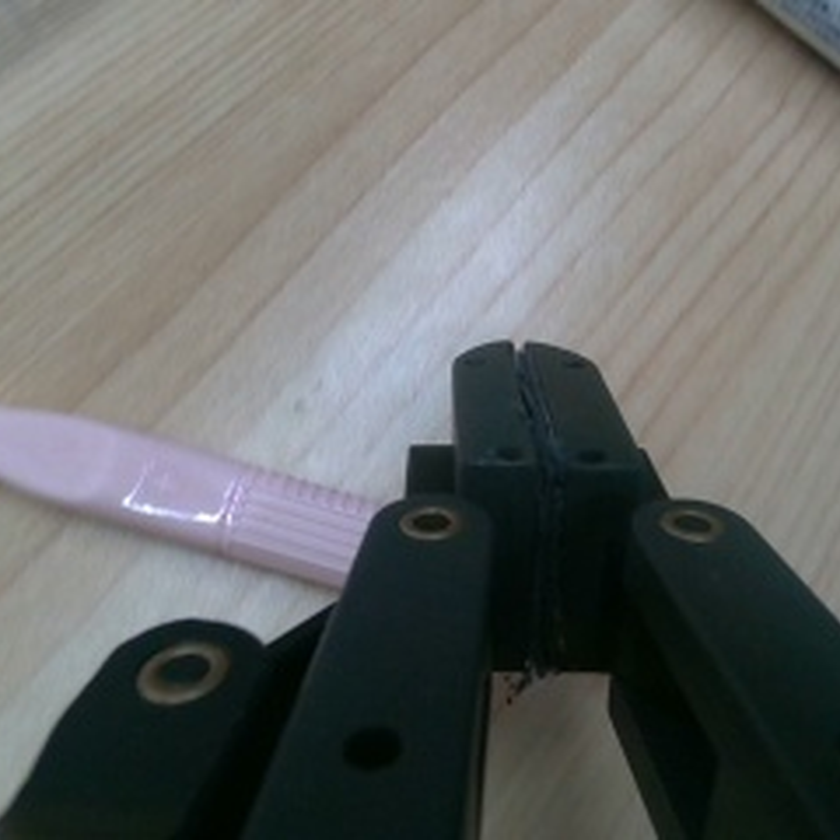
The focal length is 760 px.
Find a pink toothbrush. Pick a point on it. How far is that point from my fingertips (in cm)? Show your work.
Where the fingertips would meet: at (537, 433), depth ≈ 11.2 cm
Pink toothbrush: at (43, 456), depth ≈ 10.8 cm
Ahead = object depth − fingertip depth = 10.8 − 11.2 = -0.4 cm
Right of the fingertips ≈ -7.1 cm
Down from the fingertips ≈ 0.3 cm
Total distance = √(ahead² + right² + down²) = √((-0.4)² + (-7.1)² + 0.3²) = 7.1 cm
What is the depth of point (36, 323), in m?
0.114
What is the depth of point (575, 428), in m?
0.086
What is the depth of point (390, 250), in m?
0.123
